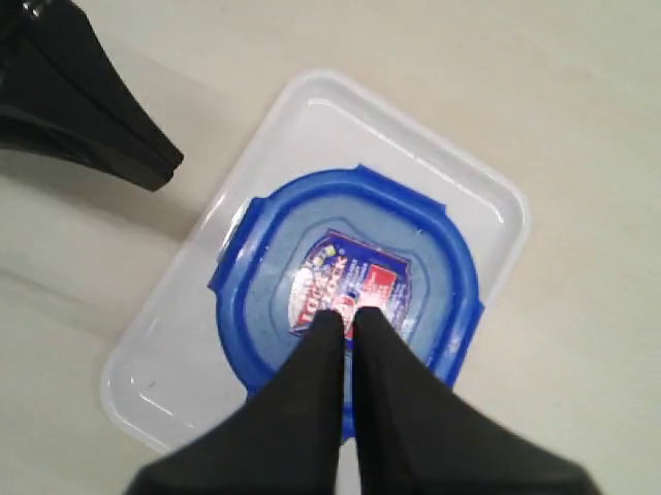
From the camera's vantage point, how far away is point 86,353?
1.061 feet

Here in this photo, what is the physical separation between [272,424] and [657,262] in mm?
409

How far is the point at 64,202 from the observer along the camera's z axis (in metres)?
0.340

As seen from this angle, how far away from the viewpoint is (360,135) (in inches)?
14.54

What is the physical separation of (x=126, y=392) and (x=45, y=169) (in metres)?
0.156

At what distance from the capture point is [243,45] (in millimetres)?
376

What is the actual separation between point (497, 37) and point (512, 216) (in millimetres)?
145

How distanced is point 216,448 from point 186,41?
0.360 meters

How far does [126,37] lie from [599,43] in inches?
14.43

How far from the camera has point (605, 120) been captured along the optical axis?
1.326ft

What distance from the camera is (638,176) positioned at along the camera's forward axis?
399 millimetres

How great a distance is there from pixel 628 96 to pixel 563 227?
0.126m

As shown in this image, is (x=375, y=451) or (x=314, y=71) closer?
(x=375, y=451)

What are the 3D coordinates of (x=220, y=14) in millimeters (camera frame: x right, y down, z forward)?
(-80, -155, 377)

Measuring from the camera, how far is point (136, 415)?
32.5 centimetres

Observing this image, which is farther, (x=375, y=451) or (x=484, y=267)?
(x=484, y=267)

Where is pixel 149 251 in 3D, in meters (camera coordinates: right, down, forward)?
(-0.120, 0.017, 0.341)

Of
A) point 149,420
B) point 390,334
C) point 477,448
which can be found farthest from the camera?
point 149,420

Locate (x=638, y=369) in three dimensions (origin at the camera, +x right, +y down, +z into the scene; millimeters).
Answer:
(223, 104, 370)

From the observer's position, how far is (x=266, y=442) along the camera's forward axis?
0.205 feet

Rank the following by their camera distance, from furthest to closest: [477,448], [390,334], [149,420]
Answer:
[149,420] → [390,334] → [477,448]

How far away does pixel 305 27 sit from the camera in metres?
0.385
